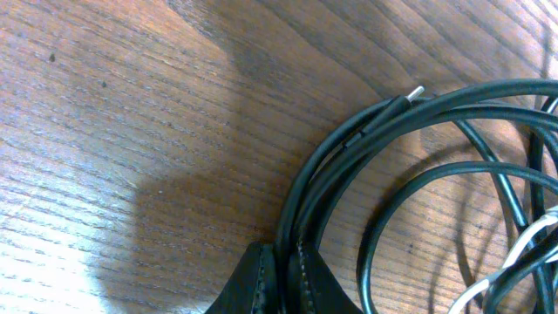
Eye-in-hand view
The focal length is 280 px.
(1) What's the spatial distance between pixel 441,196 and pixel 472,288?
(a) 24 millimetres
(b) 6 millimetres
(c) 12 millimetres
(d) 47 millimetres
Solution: d
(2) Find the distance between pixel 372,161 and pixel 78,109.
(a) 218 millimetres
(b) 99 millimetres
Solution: b
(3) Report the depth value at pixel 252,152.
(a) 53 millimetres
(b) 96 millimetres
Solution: b
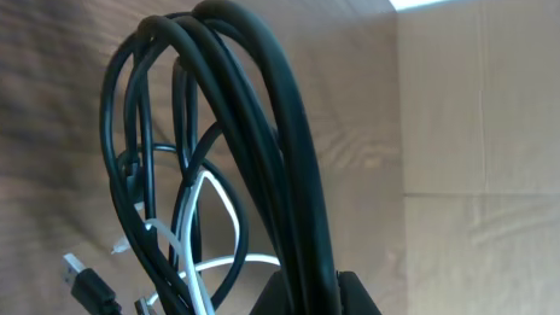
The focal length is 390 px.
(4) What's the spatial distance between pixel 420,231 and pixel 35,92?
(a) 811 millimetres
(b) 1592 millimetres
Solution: a
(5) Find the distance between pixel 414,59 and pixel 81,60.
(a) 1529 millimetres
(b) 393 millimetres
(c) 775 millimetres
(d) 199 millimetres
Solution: c
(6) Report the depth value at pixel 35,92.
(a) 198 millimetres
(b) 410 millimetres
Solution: a
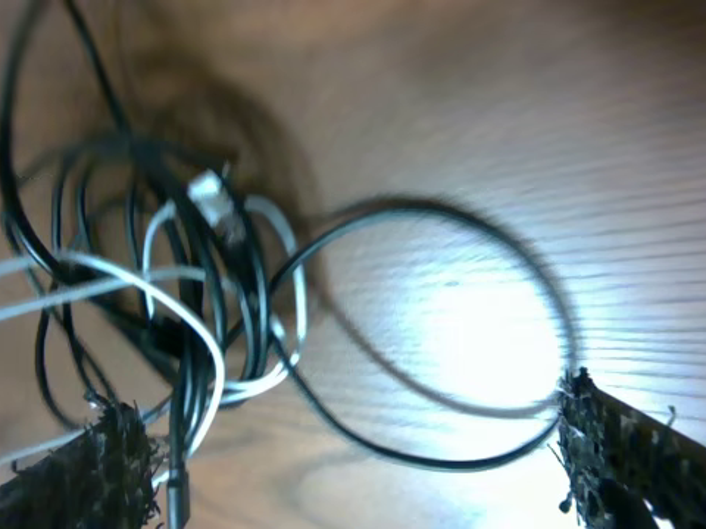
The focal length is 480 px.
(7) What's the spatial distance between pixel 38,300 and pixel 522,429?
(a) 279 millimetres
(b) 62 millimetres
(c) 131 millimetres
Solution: a
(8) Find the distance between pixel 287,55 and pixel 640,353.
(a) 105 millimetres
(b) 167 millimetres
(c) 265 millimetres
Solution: b
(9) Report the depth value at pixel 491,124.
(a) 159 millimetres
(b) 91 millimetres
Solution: a
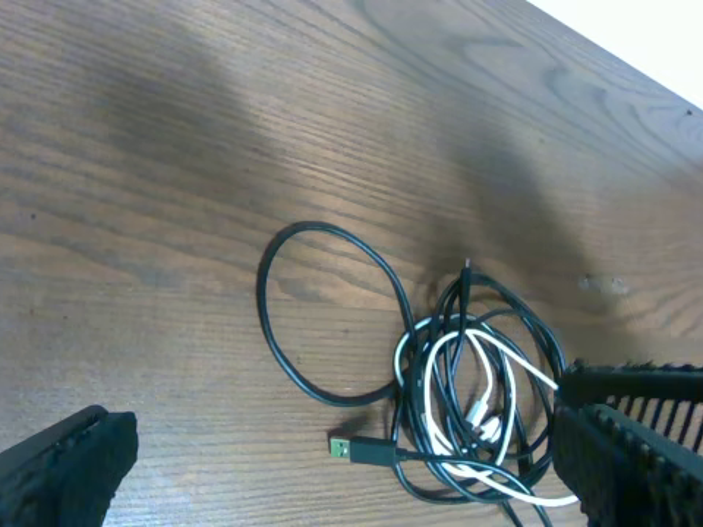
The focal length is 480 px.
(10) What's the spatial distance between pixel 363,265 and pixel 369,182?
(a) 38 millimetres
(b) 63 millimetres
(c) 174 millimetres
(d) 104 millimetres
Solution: b
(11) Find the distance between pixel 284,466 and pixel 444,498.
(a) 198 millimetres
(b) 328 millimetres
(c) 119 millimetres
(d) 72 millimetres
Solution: c
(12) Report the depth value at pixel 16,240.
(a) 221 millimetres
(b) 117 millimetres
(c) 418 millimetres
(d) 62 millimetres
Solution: a
